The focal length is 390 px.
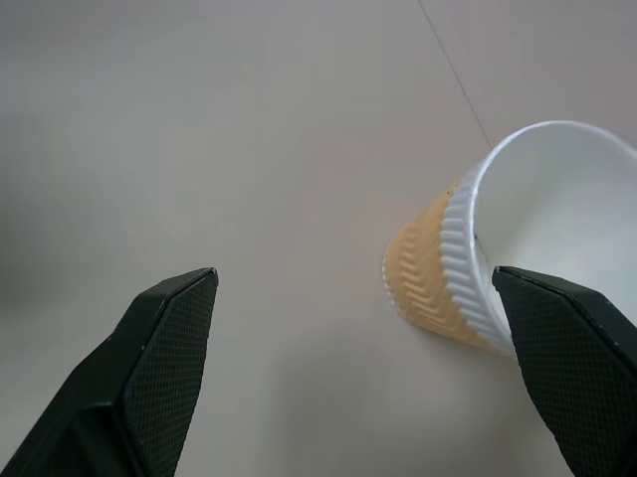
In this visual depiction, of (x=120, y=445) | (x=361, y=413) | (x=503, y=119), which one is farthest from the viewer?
(x=503, y=119)

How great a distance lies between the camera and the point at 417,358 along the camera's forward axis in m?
0.194

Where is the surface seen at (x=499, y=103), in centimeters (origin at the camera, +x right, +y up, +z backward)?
(11.6, 8.6, -24.8)

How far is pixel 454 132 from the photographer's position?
0.767ft

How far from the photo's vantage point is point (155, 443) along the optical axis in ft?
0.210

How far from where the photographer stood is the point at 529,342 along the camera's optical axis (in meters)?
0.087

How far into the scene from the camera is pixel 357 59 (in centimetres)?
22.7

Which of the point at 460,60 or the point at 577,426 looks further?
the point at 460,60

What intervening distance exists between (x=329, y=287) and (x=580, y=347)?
128 mm

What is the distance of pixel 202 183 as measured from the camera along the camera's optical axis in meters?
0.185

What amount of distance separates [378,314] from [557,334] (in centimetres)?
12.2

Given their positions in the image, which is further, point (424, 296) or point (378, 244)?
point (378, 244)

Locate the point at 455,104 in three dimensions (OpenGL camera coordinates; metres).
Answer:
(0.085, 0.082, -0.239)

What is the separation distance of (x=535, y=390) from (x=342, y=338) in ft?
0.359

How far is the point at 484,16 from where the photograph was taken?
0.262 metres

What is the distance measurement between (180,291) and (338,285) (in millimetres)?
119

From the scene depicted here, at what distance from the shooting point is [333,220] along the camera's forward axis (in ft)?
0.657

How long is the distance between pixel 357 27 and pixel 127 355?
0.230 metres

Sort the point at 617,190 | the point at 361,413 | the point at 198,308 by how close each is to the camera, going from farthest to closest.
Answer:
the point at 361,413, the point at 617,190, the point at 198,308

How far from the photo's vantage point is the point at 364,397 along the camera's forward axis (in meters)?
0.181

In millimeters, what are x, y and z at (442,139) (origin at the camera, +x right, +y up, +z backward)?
(74, 59, -230)

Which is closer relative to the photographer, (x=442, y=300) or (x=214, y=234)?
(x=442, y=300)

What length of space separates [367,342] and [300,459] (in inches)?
2.36
